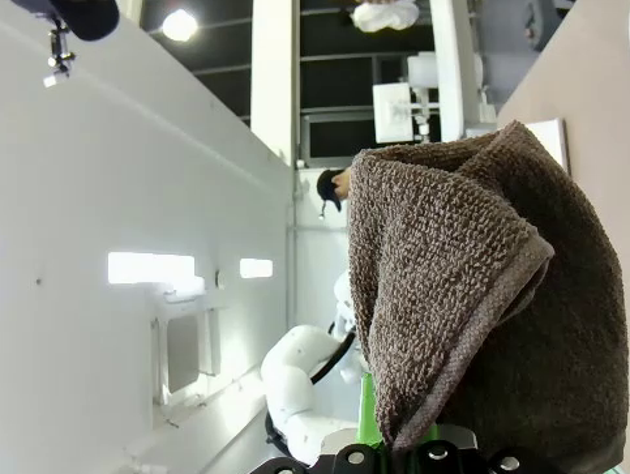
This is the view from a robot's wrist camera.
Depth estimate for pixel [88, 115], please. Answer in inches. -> about 89 inches
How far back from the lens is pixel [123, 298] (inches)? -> about 101 inches
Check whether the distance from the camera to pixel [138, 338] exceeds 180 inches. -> no
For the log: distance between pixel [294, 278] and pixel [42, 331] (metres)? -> about 4.48 metres
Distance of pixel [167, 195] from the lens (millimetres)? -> about 3139 millimetres
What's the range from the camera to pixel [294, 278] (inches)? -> about 246 inches
